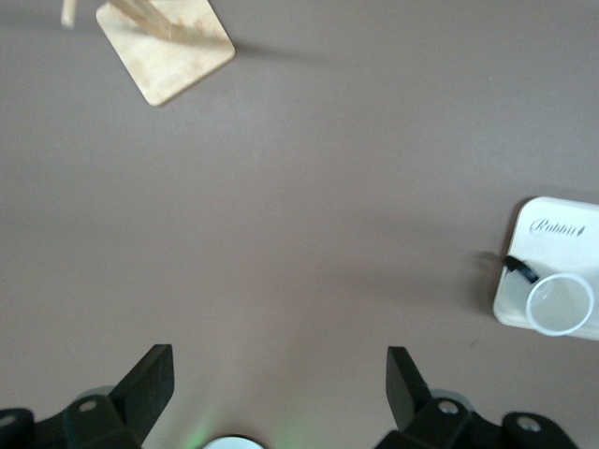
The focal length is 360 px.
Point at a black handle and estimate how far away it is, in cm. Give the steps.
Position in the image: (512, 264)
Edges: (504, 259), (538, 278)
Apparent size = √((538 − 504)² + (278 − 259)²) = 39 px
Real size ≈ 6.0 cm
Distance = focal length × real size / apparent size = 360 × 6.0 / 39 = 55.4 cm
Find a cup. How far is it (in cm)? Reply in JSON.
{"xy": [560, 298], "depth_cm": 59.8}
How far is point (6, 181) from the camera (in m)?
0.61
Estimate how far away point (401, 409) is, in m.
0.12
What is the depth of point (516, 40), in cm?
54.2
